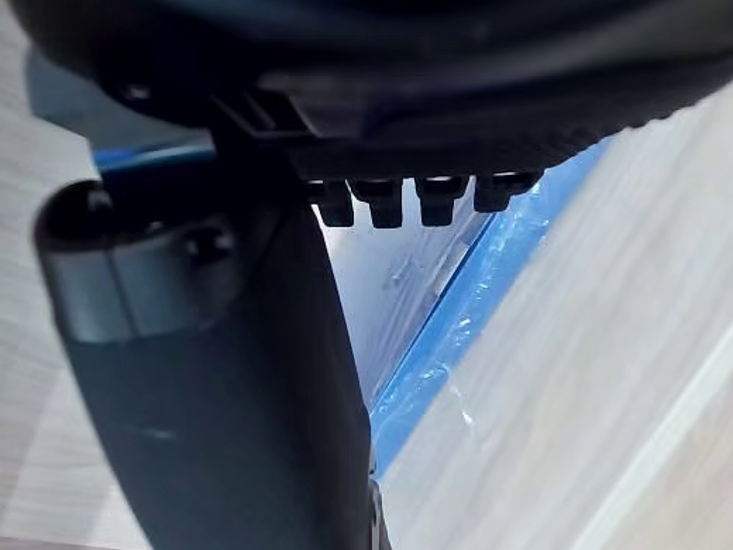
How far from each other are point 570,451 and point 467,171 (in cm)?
17.7

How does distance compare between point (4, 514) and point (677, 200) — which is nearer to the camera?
point (677, 200)

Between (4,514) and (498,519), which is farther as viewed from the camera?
(4,514)

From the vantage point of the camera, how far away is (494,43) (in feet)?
0.154

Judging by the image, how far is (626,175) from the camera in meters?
0.229

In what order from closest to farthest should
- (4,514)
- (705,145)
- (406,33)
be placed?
(406,33), (705,145), (4,514)

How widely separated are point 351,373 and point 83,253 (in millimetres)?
50

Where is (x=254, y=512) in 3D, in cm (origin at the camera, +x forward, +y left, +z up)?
(6.1, 1.6, -3.4)

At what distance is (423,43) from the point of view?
4.7cm

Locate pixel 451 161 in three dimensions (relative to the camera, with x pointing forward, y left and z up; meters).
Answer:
(0.070, -0.014, 0.019)

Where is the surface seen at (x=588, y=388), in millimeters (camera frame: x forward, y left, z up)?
(200, -108, -55)

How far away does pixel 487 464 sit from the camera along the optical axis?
0.233 metres

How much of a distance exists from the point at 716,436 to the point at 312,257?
0.174 metres

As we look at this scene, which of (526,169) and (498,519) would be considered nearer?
(526,169)

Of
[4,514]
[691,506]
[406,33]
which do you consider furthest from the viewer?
[4,514]

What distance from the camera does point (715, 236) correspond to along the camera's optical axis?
17.8cm

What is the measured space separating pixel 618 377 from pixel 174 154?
0.206 m

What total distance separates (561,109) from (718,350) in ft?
0.537

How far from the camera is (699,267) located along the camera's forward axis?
0.179 metres

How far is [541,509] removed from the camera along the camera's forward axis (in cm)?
19.6

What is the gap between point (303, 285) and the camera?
0.209 feet

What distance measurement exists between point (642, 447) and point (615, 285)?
0.258 feet

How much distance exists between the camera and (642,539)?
0.158 meters
